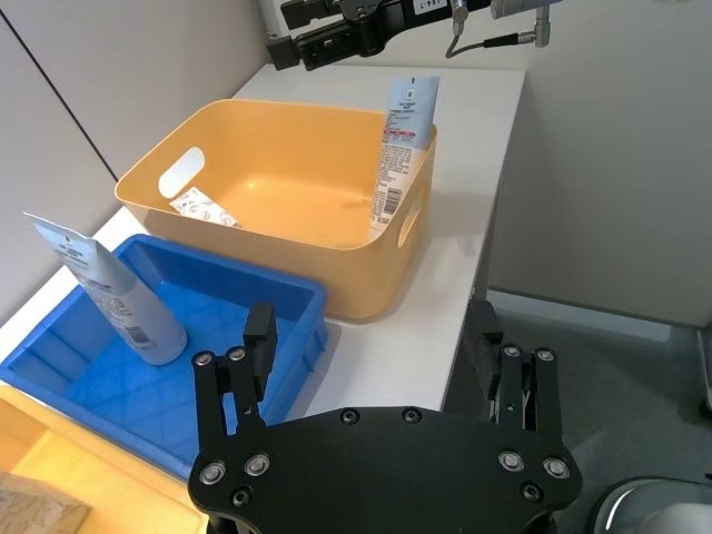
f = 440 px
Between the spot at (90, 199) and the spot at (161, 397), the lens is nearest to the spot at (161, 397).
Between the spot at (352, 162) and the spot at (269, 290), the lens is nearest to the spot at (269, 290).
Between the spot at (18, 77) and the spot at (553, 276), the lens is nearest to the spot at (18, 77).
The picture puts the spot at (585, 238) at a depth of 106 cm.
